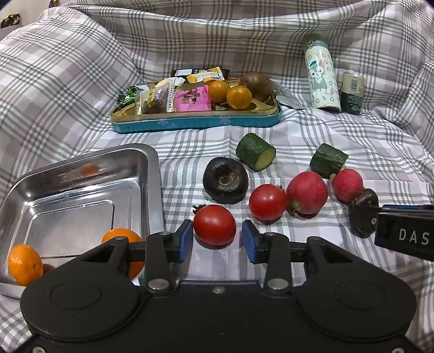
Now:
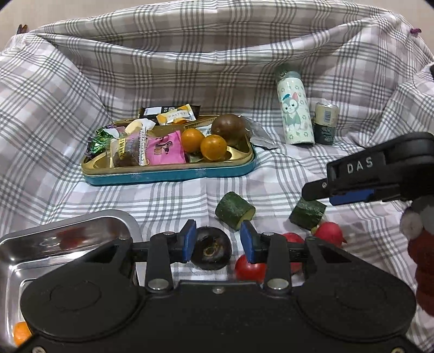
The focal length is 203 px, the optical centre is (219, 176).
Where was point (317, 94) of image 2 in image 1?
[344, 65]
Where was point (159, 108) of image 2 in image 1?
[190, 70]
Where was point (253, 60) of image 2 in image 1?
[281, 27]
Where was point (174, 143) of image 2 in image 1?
[201, 95]
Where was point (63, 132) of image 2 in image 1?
[95, 88]
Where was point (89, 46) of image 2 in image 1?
[122, 13]
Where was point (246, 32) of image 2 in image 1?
[274, 3]
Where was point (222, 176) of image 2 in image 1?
[247, 126]
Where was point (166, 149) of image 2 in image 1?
[193, 99]
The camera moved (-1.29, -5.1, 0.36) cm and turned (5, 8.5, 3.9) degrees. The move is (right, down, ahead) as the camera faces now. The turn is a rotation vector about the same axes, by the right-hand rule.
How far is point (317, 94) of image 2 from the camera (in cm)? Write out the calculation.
Match in image 1: (344, 65)
Lens distortion: too large to triangulate
Depth ≈ 41.9 cm
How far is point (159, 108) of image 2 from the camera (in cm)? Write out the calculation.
Match in image 1: (190, 70)
Lens distortion: too large to triangulate
Depth ≈ 43.0 cm
